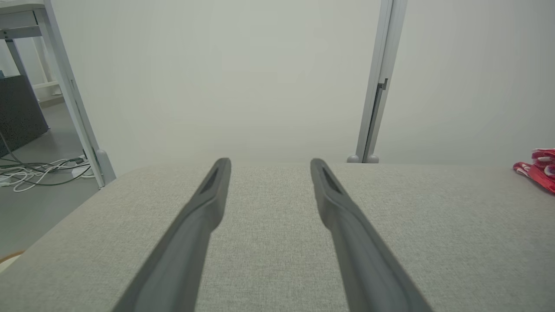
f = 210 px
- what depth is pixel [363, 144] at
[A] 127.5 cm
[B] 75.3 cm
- B
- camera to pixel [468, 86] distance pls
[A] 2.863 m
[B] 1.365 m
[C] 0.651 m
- C
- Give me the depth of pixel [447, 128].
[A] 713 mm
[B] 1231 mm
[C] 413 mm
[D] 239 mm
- A
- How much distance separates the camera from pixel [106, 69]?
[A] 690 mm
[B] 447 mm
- A
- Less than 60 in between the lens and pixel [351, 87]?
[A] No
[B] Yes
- B
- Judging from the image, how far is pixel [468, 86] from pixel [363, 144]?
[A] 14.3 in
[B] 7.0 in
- A
